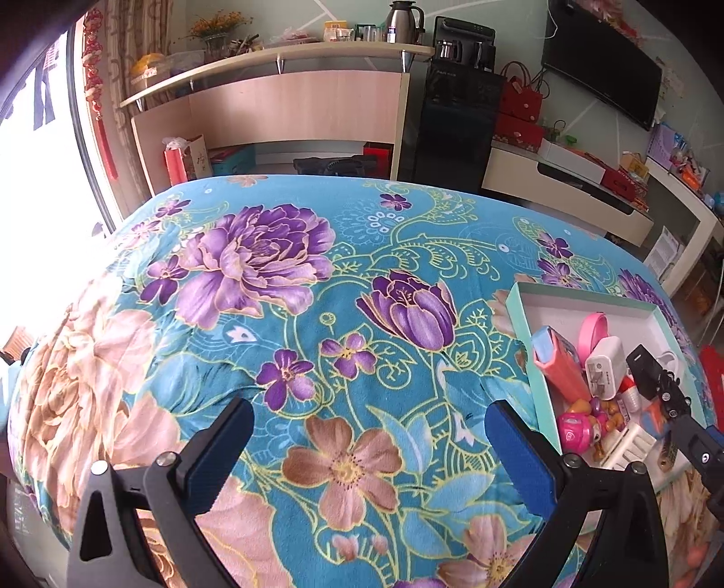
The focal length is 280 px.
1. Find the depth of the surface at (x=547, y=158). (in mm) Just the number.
1012
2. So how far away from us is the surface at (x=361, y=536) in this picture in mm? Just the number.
129
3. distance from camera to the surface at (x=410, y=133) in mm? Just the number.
1196
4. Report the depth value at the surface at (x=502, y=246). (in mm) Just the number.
317
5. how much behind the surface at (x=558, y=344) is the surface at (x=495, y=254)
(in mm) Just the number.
142
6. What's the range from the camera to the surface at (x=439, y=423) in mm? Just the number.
180
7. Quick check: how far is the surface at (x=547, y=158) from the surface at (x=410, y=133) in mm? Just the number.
726
